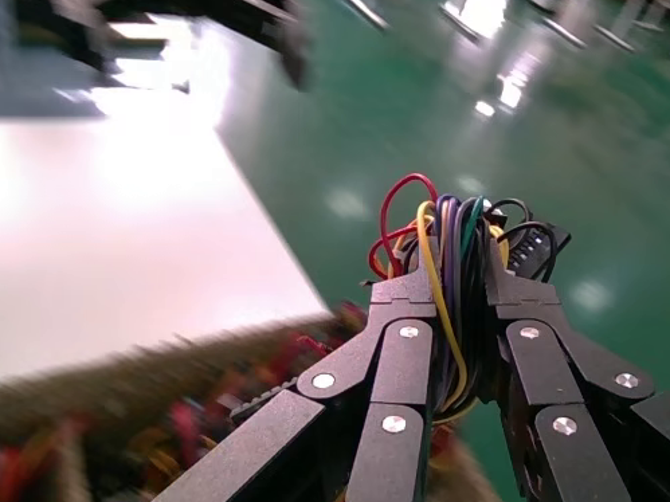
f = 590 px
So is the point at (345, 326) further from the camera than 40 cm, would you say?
Yep.
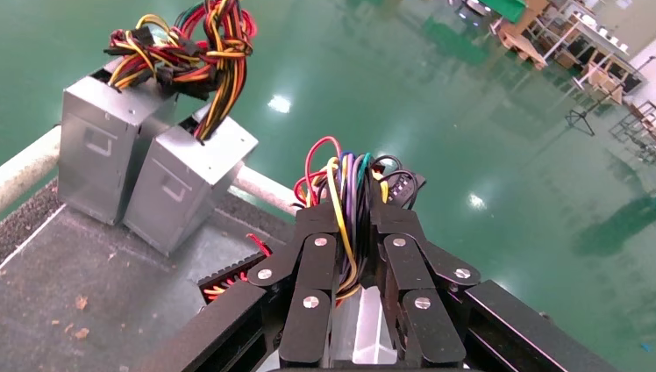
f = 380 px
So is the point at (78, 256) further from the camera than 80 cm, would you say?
Nope.
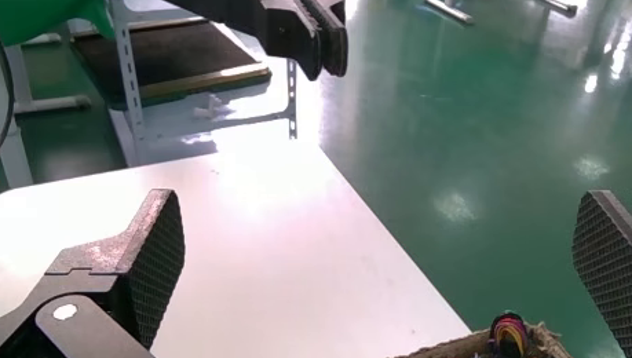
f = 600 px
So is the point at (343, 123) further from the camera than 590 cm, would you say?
Nope.
